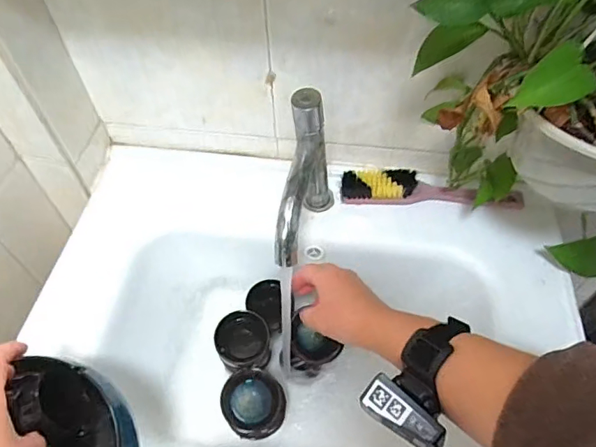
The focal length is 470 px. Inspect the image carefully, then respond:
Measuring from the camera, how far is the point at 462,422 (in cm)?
36.9

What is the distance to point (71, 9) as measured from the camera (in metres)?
0.50

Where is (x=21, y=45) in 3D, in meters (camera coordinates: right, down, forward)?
(-0.278, -0.179, 0.469)

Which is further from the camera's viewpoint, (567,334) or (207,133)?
(207,133)

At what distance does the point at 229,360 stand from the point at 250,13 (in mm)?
367

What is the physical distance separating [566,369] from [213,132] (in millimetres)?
477

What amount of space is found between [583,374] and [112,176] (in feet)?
1.91

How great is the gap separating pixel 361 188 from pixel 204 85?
0.757 ft

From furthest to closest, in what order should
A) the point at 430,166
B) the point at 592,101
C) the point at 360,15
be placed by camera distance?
the point at 430,166 > the point at 360,15 > the point at 592,101

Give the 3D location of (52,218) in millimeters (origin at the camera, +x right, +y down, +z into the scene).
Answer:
(-360, -8, 685)

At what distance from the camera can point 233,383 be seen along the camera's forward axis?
510 millimetres

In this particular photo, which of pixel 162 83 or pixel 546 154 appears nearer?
pixel 546 154

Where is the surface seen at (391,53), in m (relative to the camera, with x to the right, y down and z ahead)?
(0.096, -0.176, 0.482)

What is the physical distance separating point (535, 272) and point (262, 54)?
39.9 centimetres

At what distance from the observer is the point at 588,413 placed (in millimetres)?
278

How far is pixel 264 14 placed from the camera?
1.548 feet

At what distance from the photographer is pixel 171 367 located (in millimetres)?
576

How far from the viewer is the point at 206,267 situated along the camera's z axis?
64.7cm

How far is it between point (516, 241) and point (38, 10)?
0.59 metres

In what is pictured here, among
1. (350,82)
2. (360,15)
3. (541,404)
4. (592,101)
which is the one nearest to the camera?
(541,404)

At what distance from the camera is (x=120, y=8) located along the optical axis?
1.587 feet

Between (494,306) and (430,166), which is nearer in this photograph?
(494,306)

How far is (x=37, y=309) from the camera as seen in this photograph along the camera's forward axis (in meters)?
0.52
